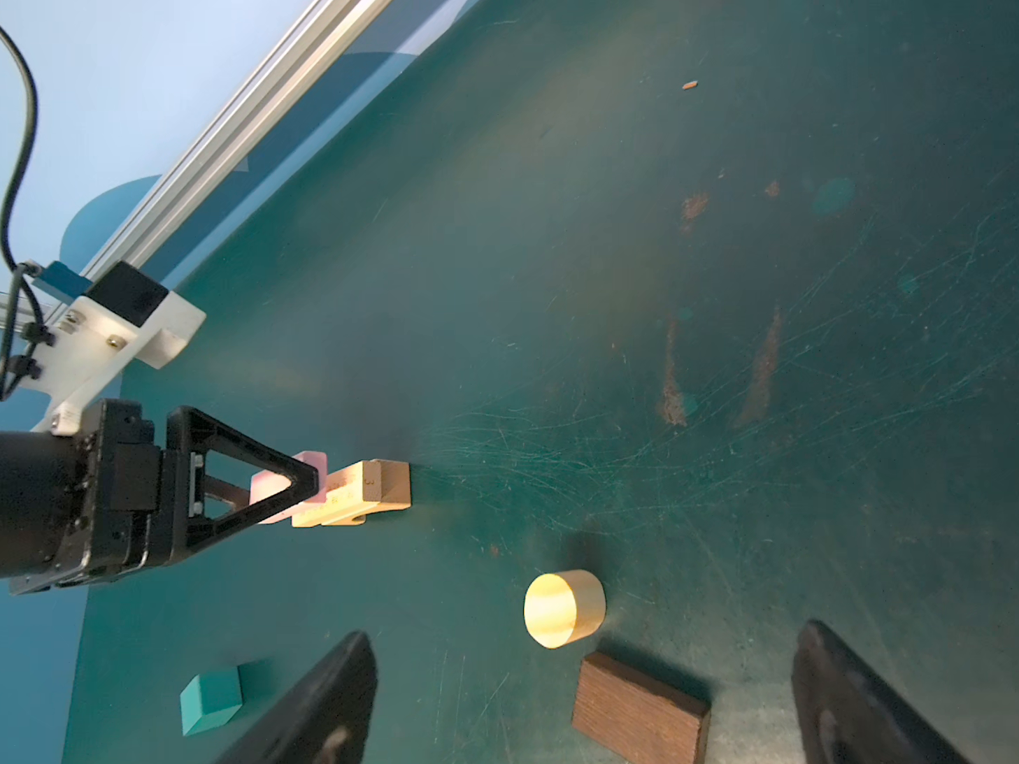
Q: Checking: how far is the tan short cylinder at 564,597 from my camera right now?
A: Roughly 8.8 in
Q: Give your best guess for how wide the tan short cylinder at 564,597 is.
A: Roughly 1.6 in
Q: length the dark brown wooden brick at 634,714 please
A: Roughly 2.3 in
